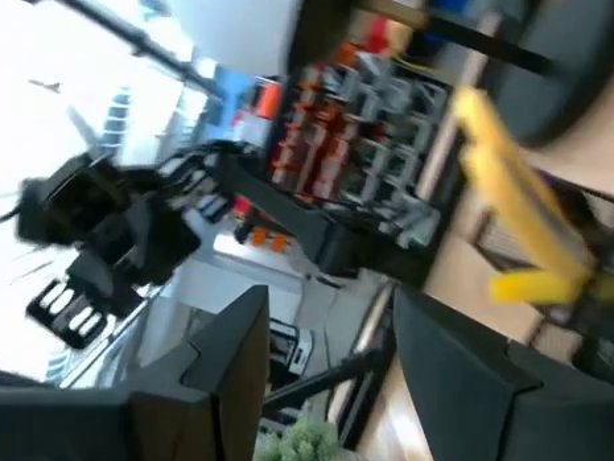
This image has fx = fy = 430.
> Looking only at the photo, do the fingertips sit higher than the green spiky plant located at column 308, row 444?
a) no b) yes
b
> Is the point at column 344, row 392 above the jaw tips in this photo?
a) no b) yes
a
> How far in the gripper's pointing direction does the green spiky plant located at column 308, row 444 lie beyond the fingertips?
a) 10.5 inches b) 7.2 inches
a
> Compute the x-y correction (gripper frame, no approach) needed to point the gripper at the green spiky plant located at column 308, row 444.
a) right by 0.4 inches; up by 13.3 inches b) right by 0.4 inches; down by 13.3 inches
b
